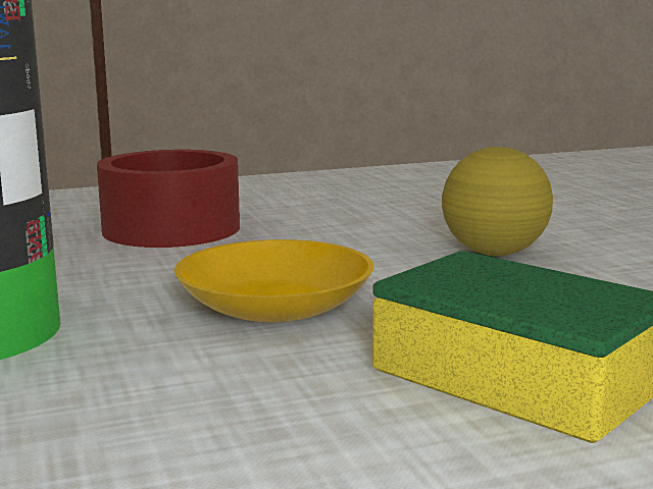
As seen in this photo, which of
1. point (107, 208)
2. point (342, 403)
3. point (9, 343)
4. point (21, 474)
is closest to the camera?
point (21, 474)

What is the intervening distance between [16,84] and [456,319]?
0.211 meters

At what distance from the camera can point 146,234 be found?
1.875ft

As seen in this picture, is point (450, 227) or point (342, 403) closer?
point (342, 403)

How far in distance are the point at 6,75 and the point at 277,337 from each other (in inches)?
6.54

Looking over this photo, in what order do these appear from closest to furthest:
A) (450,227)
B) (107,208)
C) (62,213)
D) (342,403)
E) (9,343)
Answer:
(342,403), (9,343), (450,227), (107,208), (62,213)

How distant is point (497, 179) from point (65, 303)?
24.9cm

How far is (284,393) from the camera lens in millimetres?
361

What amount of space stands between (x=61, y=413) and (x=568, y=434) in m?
0.191

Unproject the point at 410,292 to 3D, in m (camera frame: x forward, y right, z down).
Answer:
(0.360, 0.034, 0.020)

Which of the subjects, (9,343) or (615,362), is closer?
(615,362)

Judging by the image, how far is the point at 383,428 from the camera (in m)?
0.331

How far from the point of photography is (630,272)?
0.516m

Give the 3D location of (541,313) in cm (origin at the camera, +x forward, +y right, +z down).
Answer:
(33.6, 8.1, 2.6)

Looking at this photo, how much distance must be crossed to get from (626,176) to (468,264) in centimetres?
44.5

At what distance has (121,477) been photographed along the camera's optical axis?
0.299 meters

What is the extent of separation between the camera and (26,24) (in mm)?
387

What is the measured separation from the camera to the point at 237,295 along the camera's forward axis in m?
0.410

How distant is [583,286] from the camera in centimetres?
36.6

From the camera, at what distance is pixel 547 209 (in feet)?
1.726

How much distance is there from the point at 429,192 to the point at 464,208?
0.690 ft

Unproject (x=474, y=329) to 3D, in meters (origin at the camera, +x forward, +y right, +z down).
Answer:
(0.341, 0.057, 0.033)
